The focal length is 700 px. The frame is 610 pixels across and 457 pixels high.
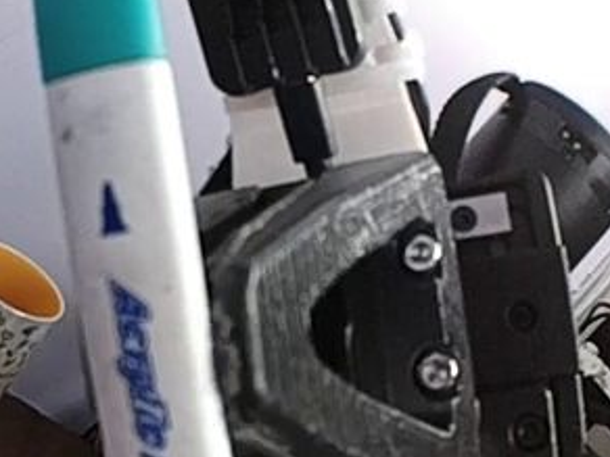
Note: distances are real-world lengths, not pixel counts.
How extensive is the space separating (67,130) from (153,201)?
0.033 ft

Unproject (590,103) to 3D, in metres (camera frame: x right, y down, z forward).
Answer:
(0.284, -0.128, 0.659)

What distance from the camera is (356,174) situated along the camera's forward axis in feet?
0.381

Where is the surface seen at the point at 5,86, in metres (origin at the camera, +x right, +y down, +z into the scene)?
(-0.247, -0.124, 0.545)

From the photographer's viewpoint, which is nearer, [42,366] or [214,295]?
[214,295]

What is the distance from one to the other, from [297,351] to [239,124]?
3.64 inches

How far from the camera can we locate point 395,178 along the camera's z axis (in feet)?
0.374

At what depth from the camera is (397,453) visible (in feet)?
0.304

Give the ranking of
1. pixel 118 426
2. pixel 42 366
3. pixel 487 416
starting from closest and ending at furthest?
1. pixel 118 426
2. pixel 487 416
3. pixel 42 366

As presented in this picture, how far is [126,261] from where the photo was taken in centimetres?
6.0

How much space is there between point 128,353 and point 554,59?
2.160 ft

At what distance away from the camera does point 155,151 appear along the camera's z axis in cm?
6.0

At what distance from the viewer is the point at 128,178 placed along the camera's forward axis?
0.060 meters

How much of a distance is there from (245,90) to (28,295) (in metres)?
0.405

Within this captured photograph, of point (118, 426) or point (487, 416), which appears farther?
point (487, 416)

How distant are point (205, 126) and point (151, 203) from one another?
1.777ft

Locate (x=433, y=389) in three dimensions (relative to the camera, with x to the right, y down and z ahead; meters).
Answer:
(0.022, 0.027, 0.117)

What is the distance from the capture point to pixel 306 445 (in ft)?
0.250

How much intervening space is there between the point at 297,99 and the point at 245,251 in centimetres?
8.5

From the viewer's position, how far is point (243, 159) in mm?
161

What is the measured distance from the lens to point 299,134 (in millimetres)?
156

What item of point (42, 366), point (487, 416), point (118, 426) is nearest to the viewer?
point (118, 426)
